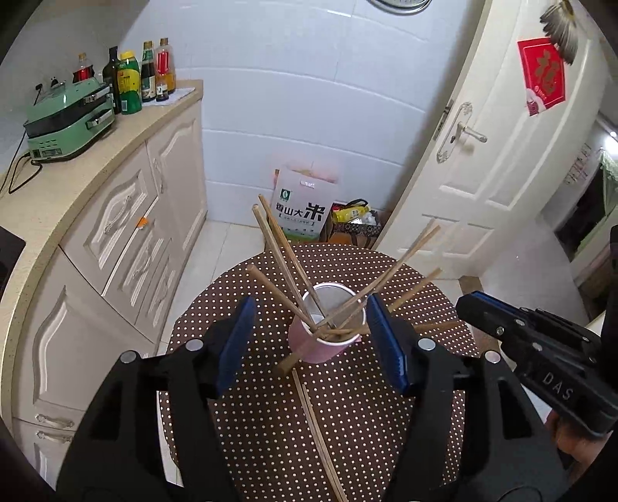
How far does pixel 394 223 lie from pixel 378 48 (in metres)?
0.723

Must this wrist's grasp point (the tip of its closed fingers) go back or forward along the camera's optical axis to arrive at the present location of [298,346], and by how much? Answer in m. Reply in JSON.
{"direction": "forward", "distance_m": 0.155}

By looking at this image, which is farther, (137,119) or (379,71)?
(379,71)

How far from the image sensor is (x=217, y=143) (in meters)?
0.965

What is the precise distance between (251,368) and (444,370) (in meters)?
0.292

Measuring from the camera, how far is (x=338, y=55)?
673 millimetres

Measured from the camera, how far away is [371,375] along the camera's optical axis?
31.1 centimetres

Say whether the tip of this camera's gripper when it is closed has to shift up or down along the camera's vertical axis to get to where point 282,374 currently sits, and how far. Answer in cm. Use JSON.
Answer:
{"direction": "down", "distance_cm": 15.4}

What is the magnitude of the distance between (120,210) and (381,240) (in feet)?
3.349

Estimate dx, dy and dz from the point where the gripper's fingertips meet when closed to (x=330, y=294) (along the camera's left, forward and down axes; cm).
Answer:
(-2.5, 15.9, 3.4)

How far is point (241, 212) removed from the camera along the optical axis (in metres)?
1.286

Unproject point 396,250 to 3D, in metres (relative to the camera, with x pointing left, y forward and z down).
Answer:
(-0.426, 1.122, 0.055)

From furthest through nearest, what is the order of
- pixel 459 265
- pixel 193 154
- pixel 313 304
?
pixel 459 265, pixel 193 154, pixel 313 304

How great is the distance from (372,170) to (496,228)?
80.1cm

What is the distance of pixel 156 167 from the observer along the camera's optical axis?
2.057 ft

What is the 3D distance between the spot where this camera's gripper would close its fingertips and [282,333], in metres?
0.233

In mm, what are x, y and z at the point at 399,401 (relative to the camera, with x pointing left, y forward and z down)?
(-136, 285, 251)

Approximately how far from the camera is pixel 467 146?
2.249ft

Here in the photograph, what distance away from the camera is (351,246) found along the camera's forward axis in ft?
1.572

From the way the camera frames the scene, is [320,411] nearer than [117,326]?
Yes

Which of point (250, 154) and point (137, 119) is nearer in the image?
point (137, 119)

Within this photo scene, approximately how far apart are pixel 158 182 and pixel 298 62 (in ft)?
2.149

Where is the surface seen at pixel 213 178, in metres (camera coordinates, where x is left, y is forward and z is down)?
(0.490, 1.114, -0.307)

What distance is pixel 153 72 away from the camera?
0.572 meters

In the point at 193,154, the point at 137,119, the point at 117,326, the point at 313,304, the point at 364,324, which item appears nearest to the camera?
the point at 364,324

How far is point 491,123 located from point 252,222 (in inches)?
50.15

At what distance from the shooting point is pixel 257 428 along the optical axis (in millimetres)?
232
